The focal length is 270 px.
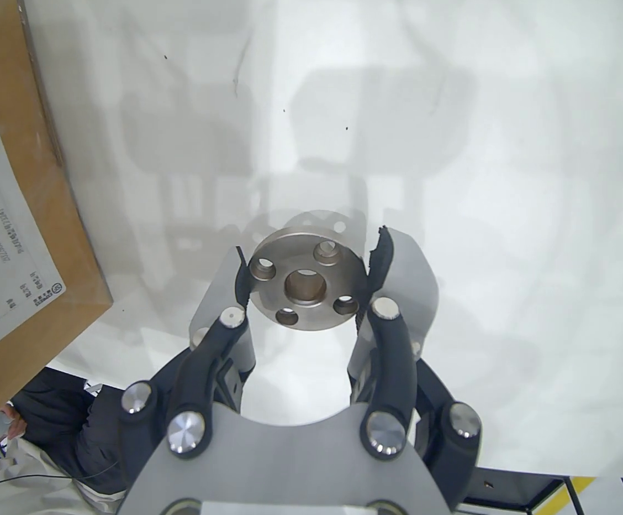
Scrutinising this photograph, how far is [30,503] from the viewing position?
564mm

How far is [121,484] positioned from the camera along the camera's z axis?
2.128 feet

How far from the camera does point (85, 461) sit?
2.092 feet

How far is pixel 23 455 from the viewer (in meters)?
0.619

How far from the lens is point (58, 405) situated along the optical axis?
0.679m

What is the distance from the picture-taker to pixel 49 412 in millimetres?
660
